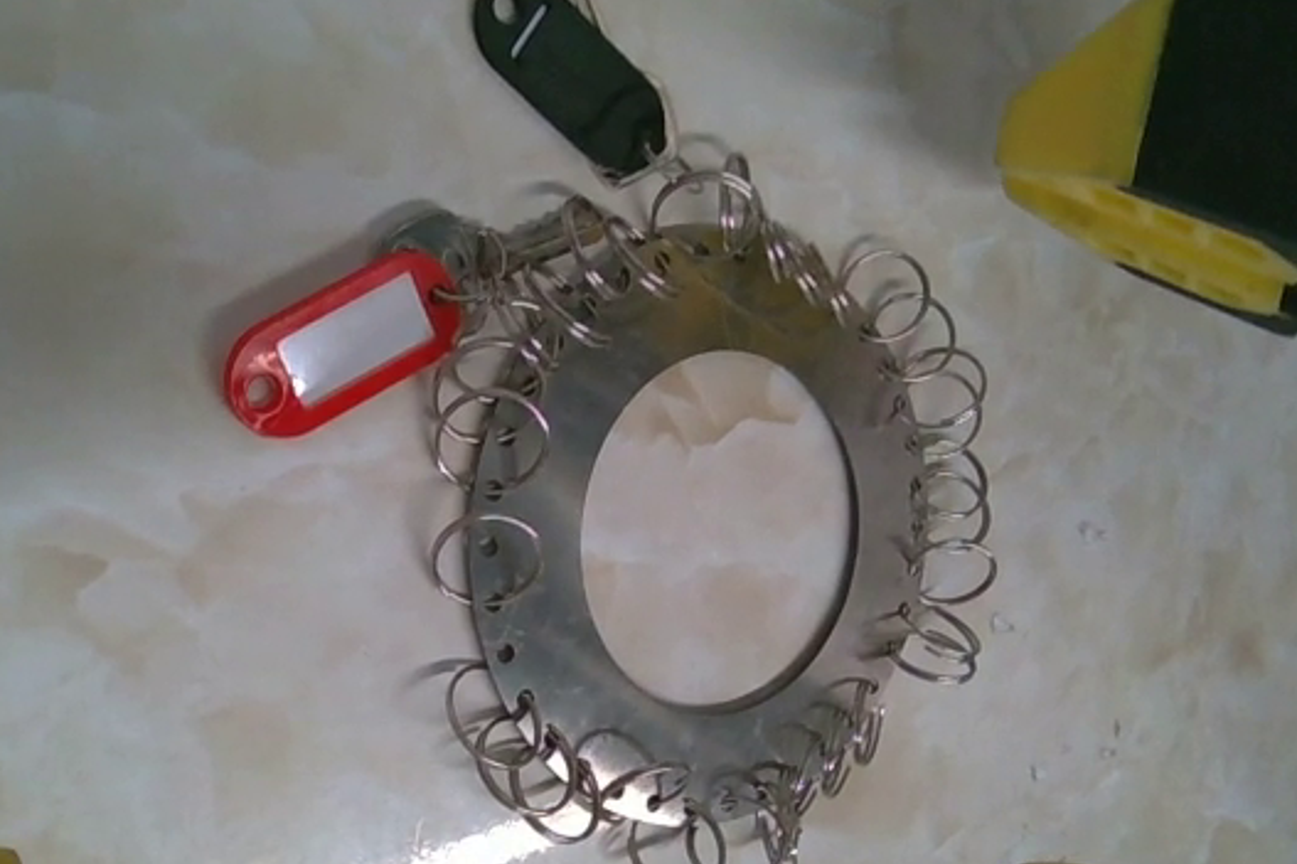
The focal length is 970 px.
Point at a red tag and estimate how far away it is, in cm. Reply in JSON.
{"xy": [380, 323], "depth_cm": 18.7}
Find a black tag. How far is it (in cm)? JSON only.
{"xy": [537, 40], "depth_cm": 19.4}
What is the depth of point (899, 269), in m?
0.256
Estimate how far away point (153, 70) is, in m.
0.163
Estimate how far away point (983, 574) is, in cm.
28.3
